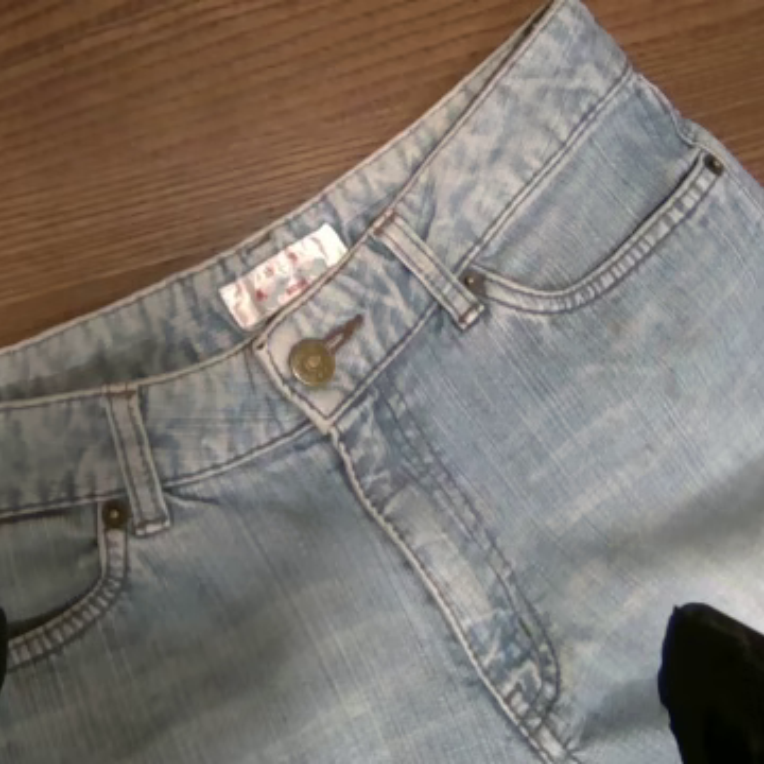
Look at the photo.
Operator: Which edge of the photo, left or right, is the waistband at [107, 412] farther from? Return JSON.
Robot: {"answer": "right"}
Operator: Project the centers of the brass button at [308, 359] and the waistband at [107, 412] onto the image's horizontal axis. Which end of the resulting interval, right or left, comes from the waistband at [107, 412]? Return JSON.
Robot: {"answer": "left"}
